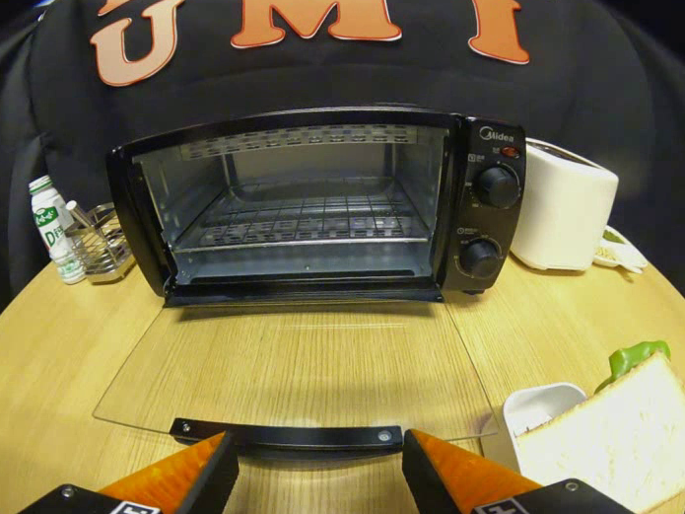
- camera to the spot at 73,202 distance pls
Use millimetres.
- 250 millimetres
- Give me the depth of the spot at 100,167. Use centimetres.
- 64.9 centimetres
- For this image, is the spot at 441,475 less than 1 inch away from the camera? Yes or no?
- no
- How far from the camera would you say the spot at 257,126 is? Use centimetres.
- 20.5 centimetres
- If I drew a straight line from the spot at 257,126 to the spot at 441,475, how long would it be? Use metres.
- 0.247 metres
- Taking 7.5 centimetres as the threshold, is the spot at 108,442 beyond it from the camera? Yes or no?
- yes
